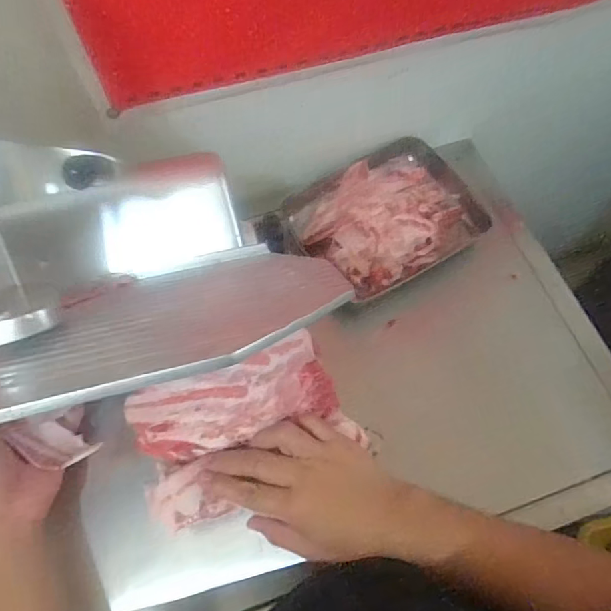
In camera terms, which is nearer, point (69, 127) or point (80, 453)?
point (80, 453)

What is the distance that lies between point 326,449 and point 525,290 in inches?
21.70

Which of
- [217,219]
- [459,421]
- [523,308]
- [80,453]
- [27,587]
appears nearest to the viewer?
[27,587]

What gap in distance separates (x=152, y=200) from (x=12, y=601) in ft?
1.263

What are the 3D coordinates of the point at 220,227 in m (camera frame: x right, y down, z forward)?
(-0.095, -0.088, 0.561)

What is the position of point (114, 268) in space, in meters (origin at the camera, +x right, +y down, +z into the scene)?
(-0.214, -0.041, 0.562)

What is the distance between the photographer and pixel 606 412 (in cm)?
73.9

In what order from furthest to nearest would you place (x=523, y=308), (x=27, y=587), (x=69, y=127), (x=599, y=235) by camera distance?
(x=599, y=235) > (x=523, y=308) > (x=69, y=127) > (x=27, y=587)

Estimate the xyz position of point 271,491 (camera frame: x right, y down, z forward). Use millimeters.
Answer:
(-28, 156, 420)

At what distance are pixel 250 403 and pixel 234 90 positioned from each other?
1.586 ft

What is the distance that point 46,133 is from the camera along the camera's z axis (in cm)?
63.4

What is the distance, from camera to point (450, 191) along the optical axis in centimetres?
89.8

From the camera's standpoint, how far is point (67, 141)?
65.7 cm

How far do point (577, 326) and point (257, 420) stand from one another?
1.863 feet

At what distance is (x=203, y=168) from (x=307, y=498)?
1.193 ft

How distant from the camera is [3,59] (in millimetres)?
563

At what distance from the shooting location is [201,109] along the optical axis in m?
0.718

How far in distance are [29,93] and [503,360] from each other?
2.665 ft

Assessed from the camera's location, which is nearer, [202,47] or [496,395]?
[202,47]

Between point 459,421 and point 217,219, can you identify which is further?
point 459,421

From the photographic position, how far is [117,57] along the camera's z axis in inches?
24.58

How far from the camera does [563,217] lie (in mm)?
1211

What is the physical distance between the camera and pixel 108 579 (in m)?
0.459
